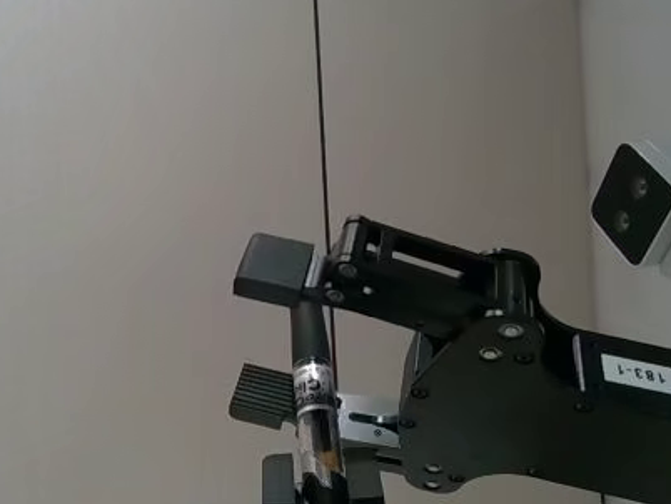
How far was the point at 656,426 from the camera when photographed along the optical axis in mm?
180

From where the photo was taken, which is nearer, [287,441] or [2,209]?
[2,209]

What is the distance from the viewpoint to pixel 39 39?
386 mm

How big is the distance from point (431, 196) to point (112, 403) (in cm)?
33.8

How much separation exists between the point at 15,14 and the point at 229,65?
5.89 inches

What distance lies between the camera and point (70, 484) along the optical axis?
378 millimetres

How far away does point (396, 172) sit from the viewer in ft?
1.902

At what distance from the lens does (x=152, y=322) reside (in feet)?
1.384

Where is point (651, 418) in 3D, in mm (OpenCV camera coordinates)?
(83, 44, 178)

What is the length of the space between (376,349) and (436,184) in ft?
0.544

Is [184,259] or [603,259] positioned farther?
[603,259]

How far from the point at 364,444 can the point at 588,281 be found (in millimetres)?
615

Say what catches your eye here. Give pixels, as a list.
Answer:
- small white sticker (643, 371)

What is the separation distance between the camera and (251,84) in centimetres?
48.8

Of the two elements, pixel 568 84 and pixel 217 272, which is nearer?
pixel 217 272

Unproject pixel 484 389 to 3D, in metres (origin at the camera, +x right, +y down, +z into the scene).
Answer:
(0.041, 0.038, 0.184)

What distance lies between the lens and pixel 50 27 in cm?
39.1

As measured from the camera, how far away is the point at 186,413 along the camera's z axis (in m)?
0.433
